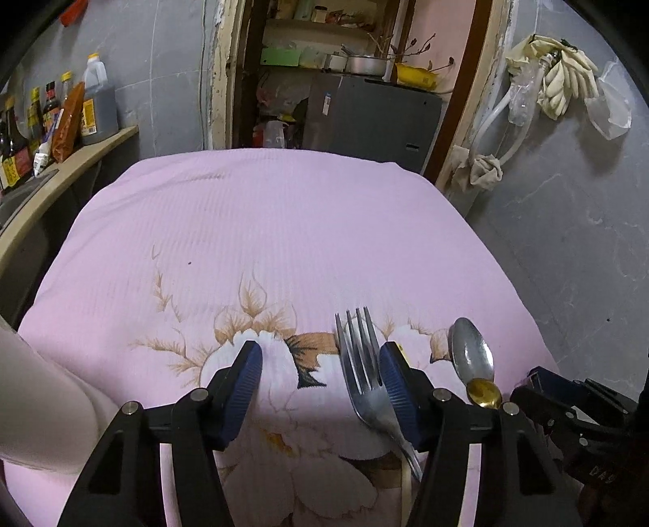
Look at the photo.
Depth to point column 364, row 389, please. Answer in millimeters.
118

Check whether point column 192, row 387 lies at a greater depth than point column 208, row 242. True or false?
False

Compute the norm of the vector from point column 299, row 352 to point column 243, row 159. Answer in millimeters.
236

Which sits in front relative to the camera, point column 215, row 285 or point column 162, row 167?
point column 215, row 285

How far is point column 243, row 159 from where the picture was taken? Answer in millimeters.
257

